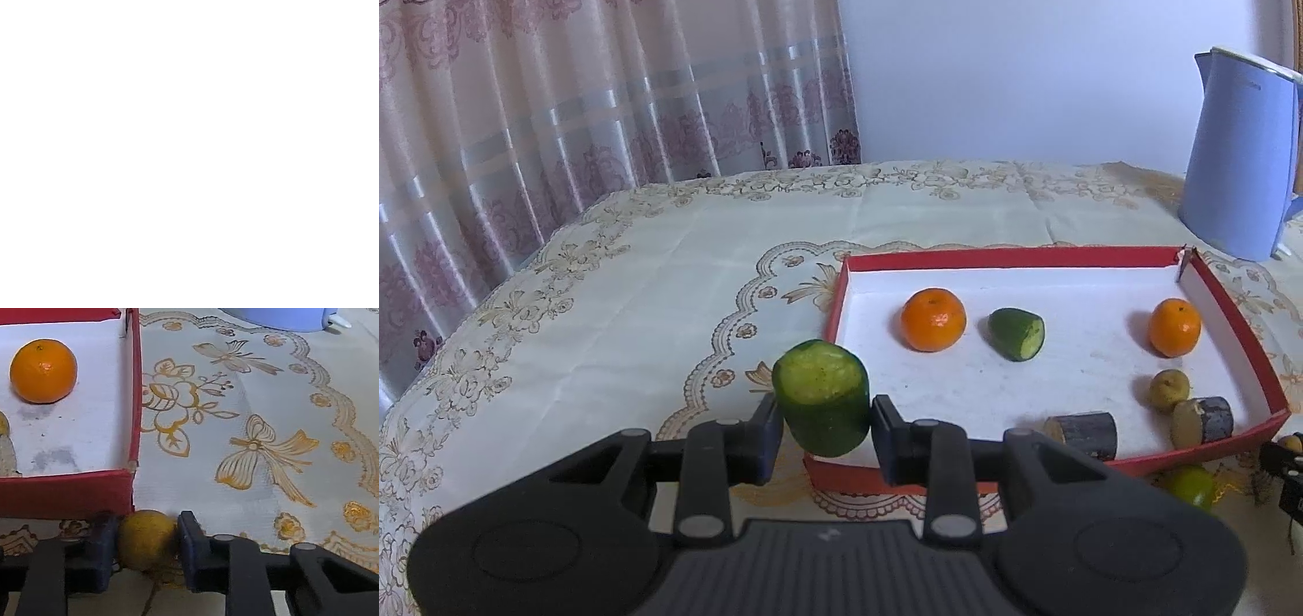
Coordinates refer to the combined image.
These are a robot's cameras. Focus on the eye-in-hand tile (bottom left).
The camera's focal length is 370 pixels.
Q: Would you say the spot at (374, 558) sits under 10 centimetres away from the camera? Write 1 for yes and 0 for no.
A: 0
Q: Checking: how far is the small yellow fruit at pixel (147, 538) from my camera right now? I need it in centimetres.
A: I'd say 13.0 centimetres.
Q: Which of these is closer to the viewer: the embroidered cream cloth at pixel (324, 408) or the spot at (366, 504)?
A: The spot at (366, 504) is closer.
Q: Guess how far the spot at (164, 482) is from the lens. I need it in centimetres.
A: 19.8 centimetres or so.
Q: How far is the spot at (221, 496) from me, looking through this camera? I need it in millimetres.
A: Approximately 196 millimetres.
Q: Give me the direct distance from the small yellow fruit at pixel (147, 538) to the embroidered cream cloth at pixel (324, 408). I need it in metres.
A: Roughly 0.191 metres in a straight line.
